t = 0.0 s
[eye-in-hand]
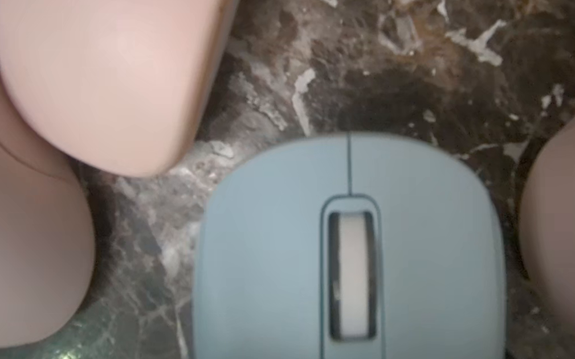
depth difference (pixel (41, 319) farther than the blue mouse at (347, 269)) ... 6 cm
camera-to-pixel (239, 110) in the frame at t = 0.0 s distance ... 11 cm
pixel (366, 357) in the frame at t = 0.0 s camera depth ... 6 cm
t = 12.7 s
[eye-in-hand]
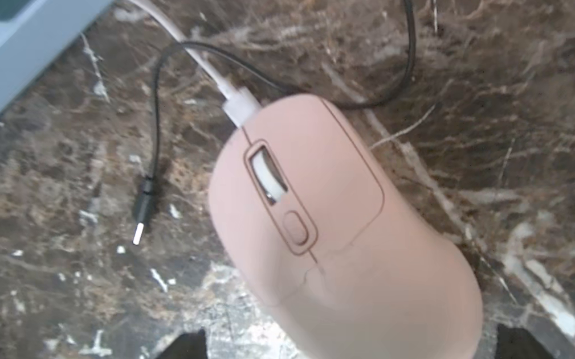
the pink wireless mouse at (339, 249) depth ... 11 cm
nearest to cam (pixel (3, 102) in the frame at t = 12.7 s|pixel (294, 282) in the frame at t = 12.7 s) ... Pixel (294, 282) in the frame at t = 12.7 s
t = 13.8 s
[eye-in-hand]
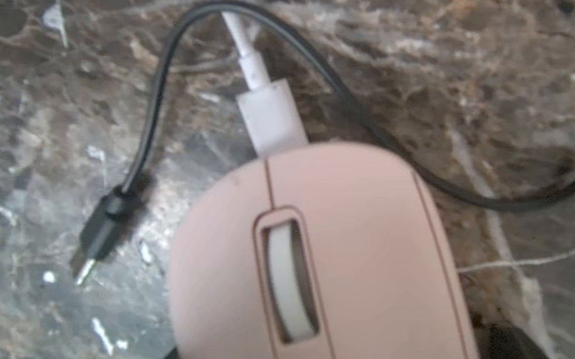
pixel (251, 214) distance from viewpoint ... 8 cm
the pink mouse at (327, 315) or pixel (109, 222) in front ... The pink mouse at (327, 315)
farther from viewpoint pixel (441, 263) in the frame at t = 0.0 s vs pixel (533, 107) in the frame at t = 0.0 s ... Pixel (533, 107) in the frame at t = 0.0 s
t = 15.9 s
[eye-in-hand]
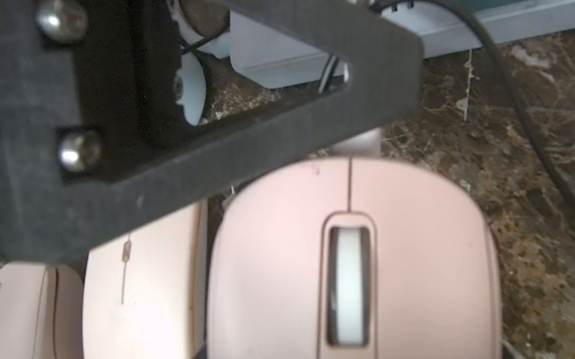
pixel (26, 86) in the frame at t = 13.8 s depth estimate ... 11 cm
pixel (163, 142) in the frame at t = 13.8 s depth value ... 10 cm
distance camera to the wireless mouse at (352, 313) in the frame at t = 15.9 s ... 7 cm
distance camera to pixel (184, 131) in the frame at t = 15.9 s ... 10 cm
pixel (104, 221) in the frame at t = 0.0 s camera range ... 13 cm
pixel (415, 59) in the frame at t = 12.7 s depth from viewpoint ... 13 cm
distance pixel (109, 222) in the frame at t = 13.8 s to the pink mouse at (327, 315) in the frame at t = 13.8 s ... 7 cm
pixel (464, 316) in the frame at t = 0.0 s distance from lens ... 6 cm
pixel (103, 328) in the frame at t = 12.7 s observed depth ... 19 cm
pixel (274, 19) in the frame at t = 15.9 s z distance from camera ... 7 cm
